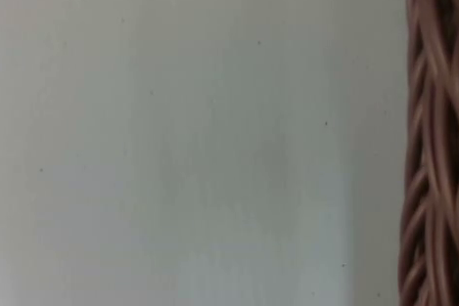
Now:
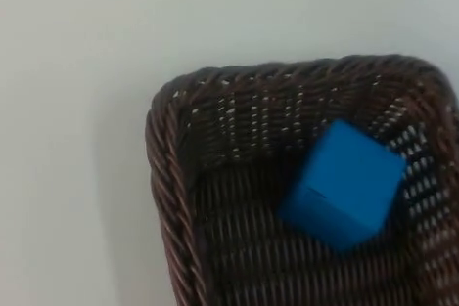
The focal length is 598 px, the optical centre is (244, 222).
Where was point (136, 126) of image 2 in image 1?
out of view
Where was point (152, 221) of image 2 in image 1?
out of view
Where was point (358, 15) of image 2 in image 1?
out of view
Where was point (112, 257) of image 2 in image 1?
out of view
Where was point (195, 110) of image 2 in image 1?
out of view
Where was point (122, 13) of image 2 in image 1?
out of view
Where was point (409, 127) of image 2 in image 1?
out of view
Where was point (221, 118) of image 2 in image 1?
out of view
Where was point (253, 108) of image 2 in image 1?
out of view
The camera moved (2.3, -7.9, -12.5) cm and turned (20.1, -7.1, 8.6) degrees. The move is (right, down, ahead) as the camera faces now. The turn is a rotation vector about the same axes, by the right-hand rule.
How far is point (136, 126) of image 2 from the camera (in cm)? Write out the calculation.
In image 1: out of view, so can't triangulate
Depth ≈ 38.3 cm
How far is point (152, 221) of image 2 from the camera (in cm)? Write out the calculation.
In image 1: out of view, so can't triangulate
Depth ≈ 37.1 cm
